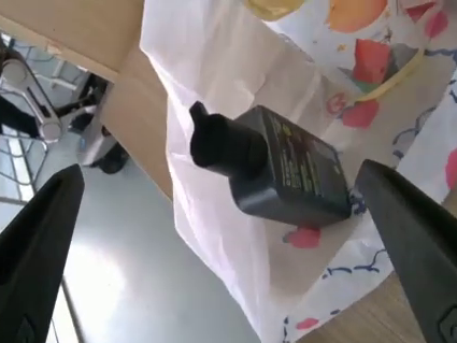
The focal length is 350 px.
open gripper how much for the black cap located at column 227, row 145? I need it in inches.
1.1 in.
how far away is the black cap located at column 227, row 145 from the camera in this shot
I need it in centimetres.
17.9 cm.
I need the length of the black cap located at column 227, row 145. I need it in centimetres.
4.3 cm.
